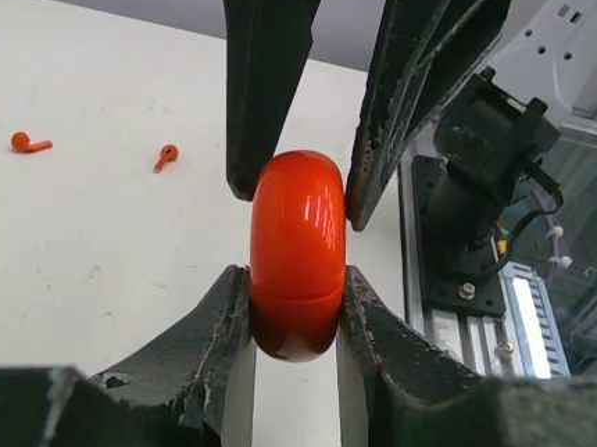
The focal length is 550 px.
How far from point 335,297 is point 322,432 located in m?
0.259

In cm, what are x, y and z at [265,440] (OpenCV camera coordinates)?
(-2.0, 13.3, 33.5)

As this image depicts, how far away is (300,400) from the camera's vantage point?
0.358 meters

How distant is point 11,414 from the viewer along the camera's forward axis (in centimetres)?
3.3

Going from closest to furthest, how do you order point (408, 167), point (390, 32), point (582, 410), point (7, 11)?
point (582, 410), point (390, 32), point (408, 167), point (7, 11)

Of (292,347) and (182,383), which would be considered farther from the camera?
(292,347)

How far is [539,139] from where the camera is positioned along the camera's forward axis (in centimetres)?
39.7

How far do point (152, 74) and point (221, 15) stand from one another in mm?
163

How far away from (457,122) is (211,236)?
0.704 feet

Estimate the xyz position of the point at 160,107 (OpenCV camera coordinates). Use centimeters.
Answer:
(-14.2, -11.9, 55.6)

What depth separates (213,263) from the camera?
425mm

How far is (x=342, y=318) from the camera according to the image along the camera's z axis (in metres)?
0.117

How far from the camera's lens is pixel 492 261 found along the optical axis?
0.481m

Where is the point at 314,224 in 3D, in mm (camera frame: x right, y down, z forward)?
(3, 0, 113)

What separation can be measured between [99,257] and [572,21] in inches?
15.14

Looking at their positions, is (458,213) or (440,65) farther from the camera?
(458,213)

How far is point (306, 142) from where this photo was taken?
56.3 cm

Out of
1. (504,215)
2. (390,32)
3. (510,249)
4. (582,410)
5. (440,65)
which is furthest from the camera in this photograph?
(504,215)

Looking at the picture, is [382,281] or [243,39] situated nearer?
[243,39]

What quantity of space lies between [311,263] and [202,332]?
2.7 centimetres

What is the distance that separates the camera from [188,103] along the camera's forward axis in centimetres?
56.9

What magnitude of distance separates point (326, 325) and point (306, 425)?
25.4 centimetres

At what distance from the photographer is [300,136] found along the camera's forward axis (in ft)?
1.859
